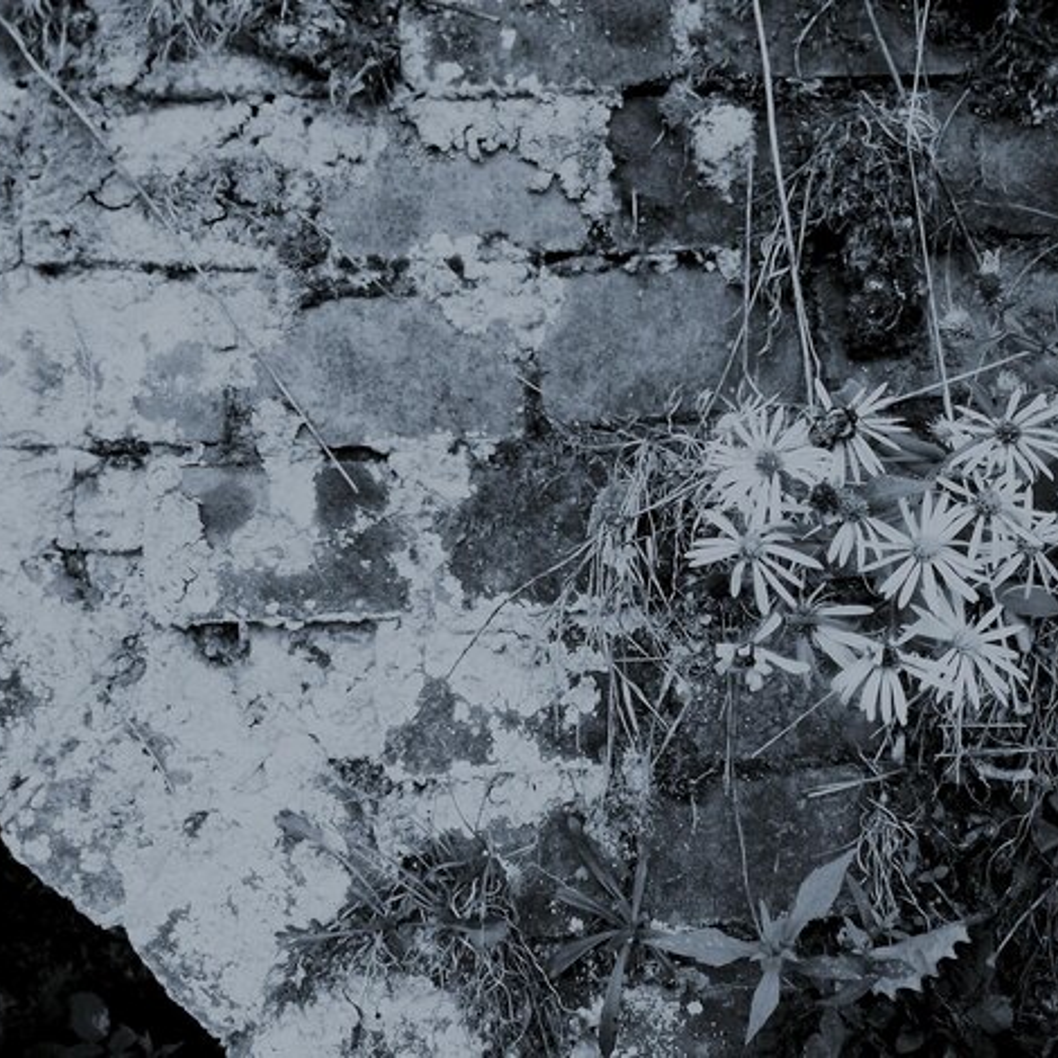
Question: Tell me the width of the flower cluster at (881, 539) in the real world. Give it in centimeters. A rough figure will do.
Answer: 14 centimeters

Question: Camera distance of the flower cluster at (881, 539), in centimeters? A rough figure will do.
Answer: 75 centimeters

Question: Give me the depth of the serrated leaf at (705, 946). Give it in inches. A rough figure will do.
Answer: 30 inches

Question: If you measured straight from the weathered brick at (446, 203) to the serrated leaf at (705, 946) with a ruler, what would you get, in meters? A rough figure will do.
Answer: 0.33 meters

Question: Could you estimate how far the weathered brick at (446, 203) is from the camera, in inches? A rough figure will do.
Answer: 31 inches

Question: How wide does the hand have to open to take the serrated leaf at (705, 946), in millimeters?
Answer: 16 millimeters

